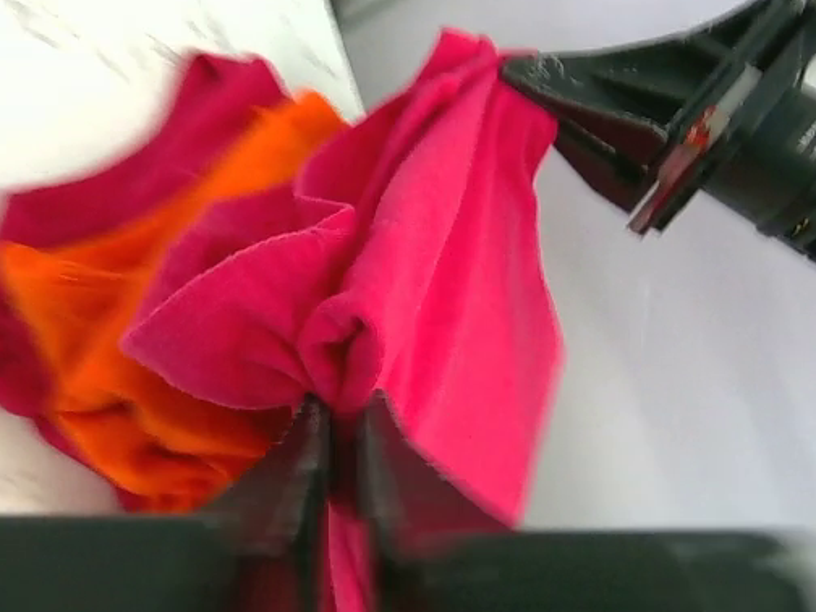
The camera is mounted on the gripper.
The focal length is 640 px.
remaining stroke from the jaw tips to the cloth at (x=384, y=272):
2.1 cm
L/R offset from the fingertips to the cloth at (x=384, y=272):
Right: 0.9 cm
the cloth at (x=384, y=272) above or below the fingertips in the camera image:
Above
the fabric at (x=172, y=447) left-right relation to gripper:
Left
